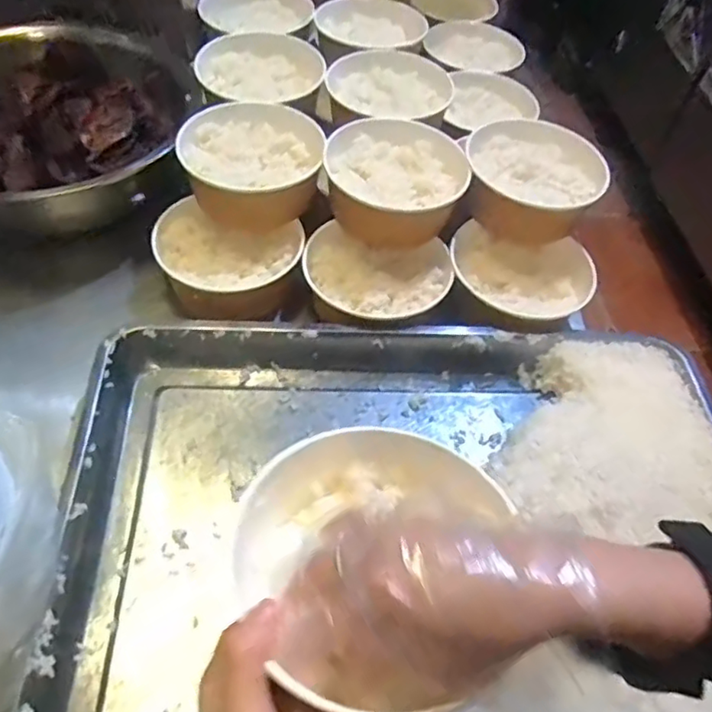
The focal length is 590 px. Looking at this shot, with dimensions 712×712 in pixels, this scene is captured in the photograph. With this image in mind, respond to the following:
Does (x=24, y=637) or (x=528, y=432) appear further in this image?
(x=528, y=432)

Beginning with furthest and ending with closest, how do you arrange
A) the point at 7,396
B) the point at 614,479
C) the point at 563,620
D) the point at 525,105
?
1. the point at 525,105
2. the point at 7,396
3. the point at 614,479
4. the point at 563,620

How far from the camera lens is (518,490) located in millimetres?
501

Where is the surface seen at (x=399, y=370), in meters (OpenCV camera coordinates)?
(0.046, 0.016, 0.617)

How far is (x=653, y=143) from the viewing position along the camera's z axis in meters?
1.83

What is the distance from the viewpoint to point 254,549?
0.36 m

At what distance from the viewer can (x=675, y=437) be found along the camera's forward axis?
0.55m

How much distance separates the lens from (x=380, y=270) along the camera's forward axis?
2.143 ft

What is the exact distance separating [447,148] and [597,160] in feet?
0.57

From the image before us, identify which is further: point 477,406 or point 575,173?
point 575,173

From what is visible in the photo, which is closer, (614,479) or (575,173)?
(614,479)

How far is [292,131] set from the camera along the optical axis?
692 millimetres

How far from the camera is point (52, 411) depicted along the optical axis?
593 mm

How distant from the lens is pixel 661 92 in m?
1.75

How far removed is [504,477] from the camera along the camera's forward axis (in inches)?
20.06

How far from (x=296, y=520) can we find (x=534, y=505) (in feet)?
0.74

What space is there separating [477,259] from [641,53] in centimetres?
157.4

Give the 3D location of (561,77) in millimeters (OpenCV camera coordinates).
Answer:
(717, -974, 2067)

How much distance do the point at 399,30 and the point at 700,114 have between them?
1.18 m

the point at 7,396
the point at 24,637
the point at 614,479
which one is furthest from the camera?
the point at 7,396

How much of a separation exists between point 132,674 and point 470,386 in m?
0.40

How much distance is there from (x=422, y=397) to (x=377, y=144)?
11.83 inches

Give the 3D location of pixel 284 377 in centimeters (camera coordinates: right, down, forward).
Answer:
(-7.3, 2.1, 60.1)
